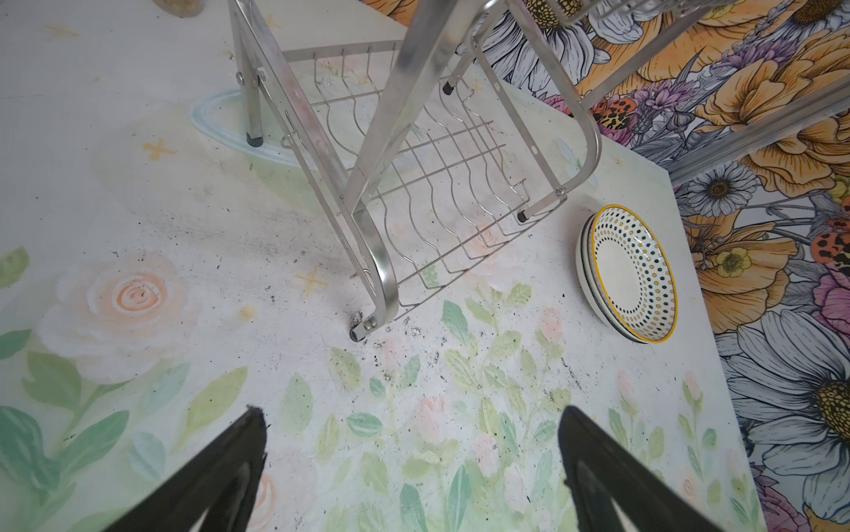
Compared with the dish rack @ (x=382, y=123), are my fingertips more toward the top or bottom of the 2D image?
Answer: bottom
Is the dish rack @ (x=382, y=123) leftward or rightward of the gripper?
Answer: left
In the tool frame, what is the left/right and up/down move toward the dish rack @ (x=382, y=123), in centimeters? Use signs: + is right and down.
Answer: -1, -8
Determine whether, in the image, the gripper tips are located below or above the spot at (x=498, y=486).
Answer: above
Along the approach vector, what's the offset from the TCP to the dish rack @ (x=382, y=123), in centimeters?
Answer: 7
